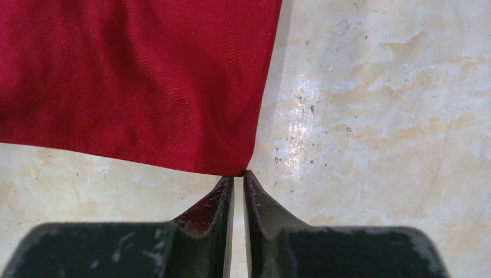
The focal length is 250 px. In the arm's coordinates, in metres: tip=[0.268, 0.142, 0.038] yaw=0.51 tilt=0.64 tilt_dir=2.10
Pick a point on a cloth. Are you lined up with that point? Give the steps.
Cloth: pixel (134, 75)
Spot straight below the gripper: (239, 164)
Gap right in the image ≈ -0.065 m
Gap up in the image ≈ 0.057 m
Image right, in the arm's axes = (cos(yaw), sin(yaw)) = (cos(0.51), sin(0.51)) = (0.873, 0.488)
Image up, in the arm's axes = (-sin(yaw), cos(yaw)) = (-0.488, 0.873)
Move = gap right · image right + gap up · image up = -0.065 · (0.873, 0.488) + 0.057 · (-0.488, 0.873) = (-0.085, 0.018) m
New position = tip + move = (0.268, 0.142) + (-0.085, 0.018) = (0.183, 0.160) m
Distance to move = √((-0.085)² + 0.018²) = 0.087 m
Lined up (within 0.02 m)? 0.087 ≥ 0.02, so no
